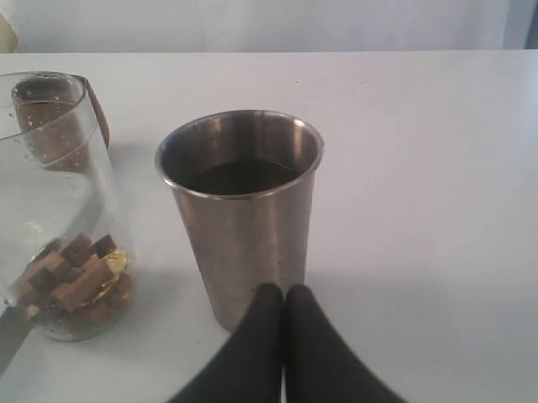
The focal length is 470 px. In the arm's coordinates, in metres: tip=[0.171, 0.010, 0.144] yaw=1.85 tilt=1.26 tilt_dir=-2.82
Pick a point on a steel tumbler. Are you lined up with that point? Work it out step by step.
Steel tumbler: at (242, 208)
Spot straight below the gripper: below the picture
Gap right in the picture ≈ -0.020 m
Gap up in the picture ≈ 0.096 m
Picture right, in the arm's axes = (cos(yaw), sin(yaw)) = (cos(1.85), sin(1.85)) = (-0.276, 0.961)
Picture up, in the arm's axes = (-sin(yaw), cos(yaw)) = (-0.961, -0.276)
Move = gap right * picture right + gap up * picture up = -0.020 * (-0.276, 0.961) + 0.096 * (-0.961, -0.276) = (-0.087, -0.046) m
New position = tip + move = (0.171, 0.010) + (-0.087, -0.046) = (0.084, -0.036) m
Length of the move = sqrt((-0.087)^2 + (-0.046)^2) = 0.098 m
Lined up (within 0.02 m)? 0.098 >= 0.02, so no
